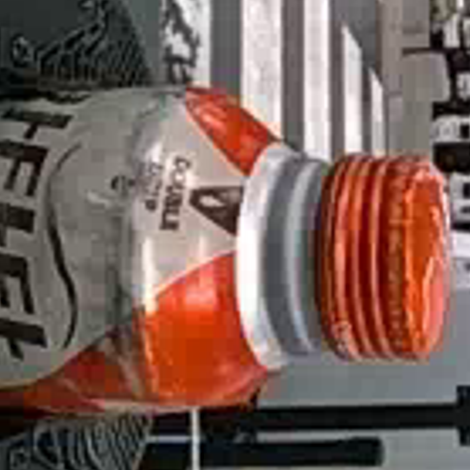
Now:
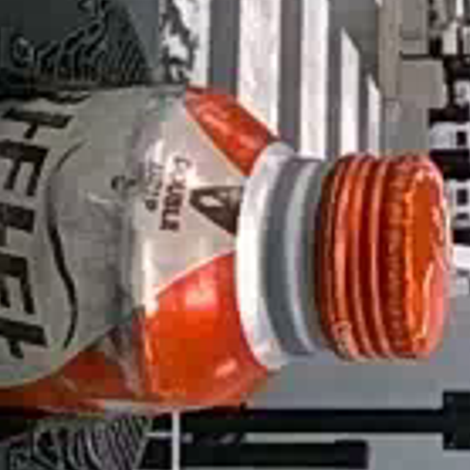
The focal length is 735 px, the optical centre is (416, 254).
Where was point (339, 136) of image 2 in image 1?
[343, 131]
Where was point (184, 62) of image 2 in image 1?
[186, 60]
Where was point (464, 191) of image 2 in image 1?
[469, 184]
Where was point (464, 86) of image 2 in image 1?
[467, 78]
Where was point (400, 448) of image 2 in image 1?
[414, 444]
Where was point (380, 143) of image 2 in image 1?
[384, 138]
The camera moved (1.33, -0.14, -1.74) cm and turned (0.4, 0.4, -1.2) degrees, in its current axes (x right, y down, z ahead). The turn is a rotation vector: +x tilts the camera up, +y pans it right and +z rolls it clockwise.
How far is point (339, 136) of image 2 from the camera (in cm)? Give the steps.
Match in image 1: (343, 131)
Lens distortion: small
Without the rotation = (343, 131) rotated by (-0.4, -0.4, 1.2) degrees = (340, 135)
Parallax in x = 340 - 339 = 1 px, too small to triangulate
Estimated depth: about 523.0 cm
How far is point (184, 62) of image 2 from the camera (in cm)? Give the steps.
Match in image 1: (186, 60)
Lens distortion: small
Without the rotation = (186, 60) rotated by (-0.4, -0.4, 1.2) degrees = (185, 60)
Parallax in y = 60 - 62 = -2 px, too small to triangulate
Estimated depth: about 279.4 cm
